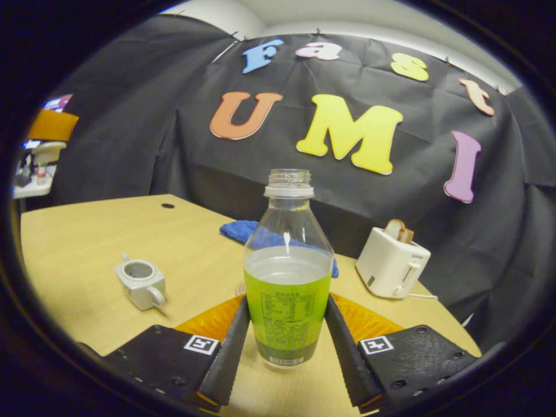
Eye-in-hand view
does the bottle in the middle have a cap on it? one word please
no
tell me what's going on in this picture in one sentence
a two-fingered gripper is around a clear plastic bottle with a green label on a wooden table, with a white toaster, a small white pot and a blue cloth nearby and colorful letters on a black backdrop.
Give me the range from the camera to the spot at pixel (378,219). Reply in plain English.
That's 54.2 centimetres.
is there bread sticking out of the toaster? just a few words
yes, it looks like it
